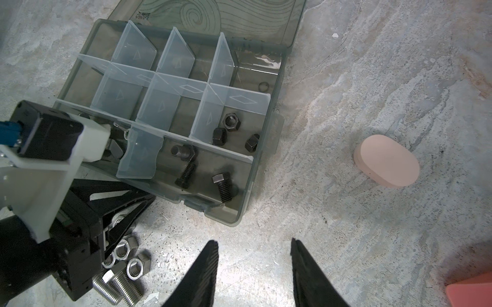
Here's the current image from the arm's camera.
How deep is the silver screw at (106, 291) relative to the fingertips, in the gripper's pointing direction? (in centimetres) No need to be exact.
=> Approx. 6 centimetres.
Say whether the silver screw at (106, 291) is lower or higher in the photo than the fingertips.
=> Lower.
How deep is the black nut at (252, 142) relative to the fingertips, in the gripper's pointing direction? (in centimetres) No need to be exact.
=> Approx. 13 centimetres.
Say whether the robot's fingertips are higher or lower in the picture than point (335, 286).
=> Higher.
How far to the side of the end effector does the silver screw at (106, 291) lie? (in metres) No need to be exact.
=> 0.18 metres to the left.
